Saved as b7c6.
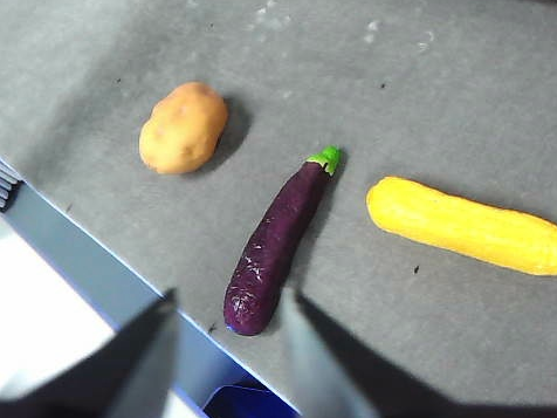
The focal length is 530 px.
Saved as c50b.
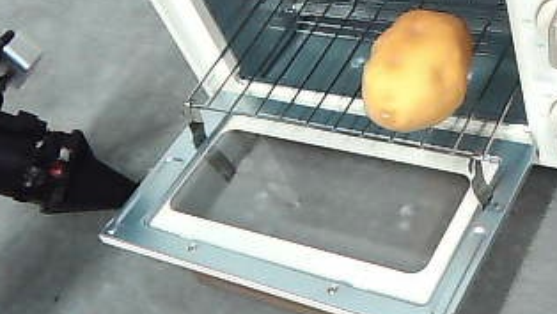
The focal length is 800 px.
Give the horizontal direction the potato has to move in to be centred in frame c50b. left
